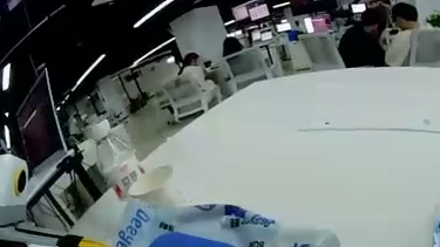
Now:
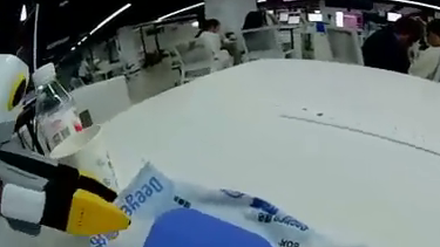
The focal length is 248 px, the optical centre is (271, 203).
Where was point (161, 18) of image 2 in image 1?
[136, 61]
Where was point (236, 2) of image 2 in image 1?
[205, 31]
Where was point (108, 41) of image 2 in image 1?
[91, 95]
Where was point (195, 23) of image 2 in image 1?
[170, 59]
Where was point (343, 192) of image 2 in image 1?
[362, 175]
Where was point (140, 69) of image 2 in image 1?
[128, 116]
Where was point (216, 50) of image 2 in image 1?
[202, 82]
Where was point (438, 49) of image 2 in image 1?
[407, 32]
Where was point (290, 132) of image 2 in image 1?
[309, 143]
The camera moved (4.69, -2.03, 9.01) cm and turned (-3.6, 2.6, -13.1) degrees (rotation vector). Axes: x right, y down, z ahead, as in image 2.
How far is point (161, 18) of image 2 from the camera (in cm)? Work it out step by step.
Match in image 1: (136, 61)
Lens distortion: too large to triangulate
Estimated depth ~ 393.0 cm
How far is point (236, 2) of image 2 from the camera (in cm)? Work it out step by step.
Match in image 1: (205, 31)
Lens distortion: too large to triangulate
Estimated depth ~ 424.1 cm
